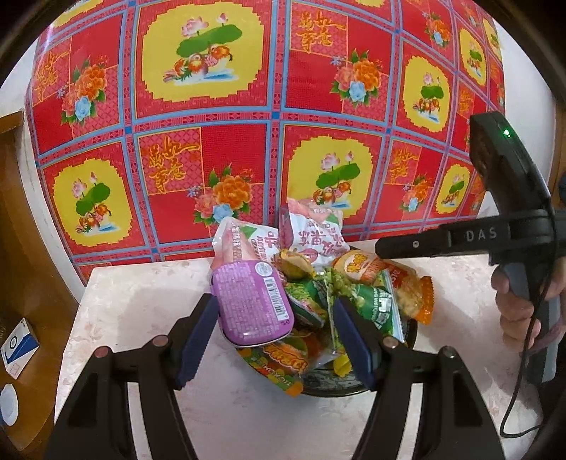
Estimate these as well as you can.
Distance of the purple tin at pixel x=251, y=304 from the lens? 131 millimetres.
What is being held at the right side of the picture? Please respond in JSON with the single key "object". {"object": "black handheld device with a long, narrow body and a cable"}
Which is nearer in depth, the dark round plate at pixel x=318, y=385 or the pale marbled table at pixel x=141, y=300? The dark round plate.
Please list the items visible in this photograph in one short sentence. The photograph shows a pale table, a dark dish of wrapped snacks, a purple container, a patterned cloth, a black gripper and a hand holding a black device.
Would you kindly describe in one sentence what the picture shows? A black gripper is positioned before a dish piled with colourful packaged items on a pale table, while a hand holds a black device over them from the right and a vividly patterned cloth hangs behind.
